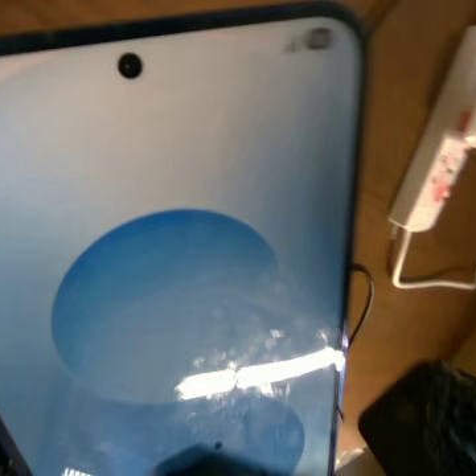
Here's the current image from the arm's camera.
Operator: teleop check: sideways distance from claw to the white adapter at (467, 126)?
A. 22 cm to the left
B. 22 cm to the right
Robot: B. 22 cm to the right
